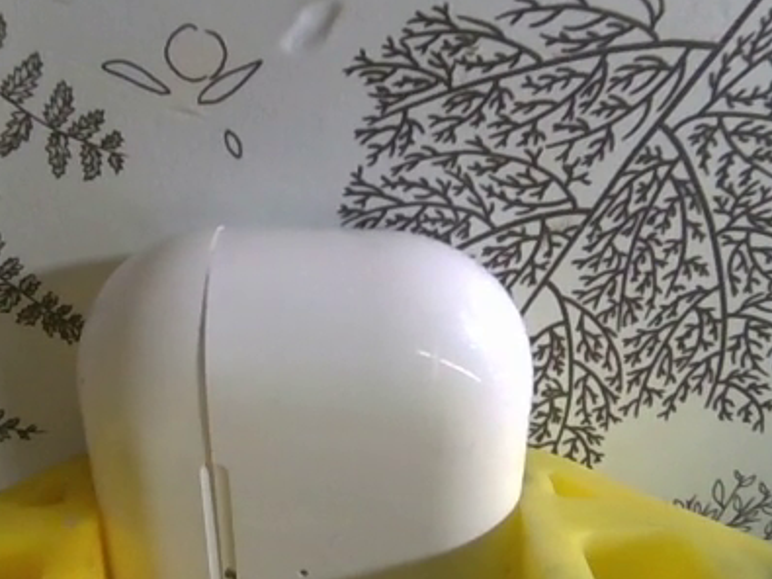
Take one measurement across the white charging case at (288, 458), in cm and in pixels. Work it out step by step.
True size ≈ 3.9 cm
Opposite edges: (90, 458), (522, 458)
Size in the image = 522 − 90 = 432 px
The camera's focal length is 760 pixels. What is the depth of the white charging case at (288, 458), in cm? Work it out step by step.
Depth = focal length × true size / size in the image = 760 × 3.9 / 432 = 6.9 cm
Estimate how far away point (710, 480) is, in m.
0.09
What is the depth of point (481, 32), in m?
0.07
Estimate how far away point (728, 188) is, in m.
0.08
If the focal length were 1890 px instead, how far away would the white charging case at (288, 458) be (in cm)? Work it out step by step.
Depth = focal length × true size / size in the image = 1890 × 3.9 / 432 = 17.1 cm
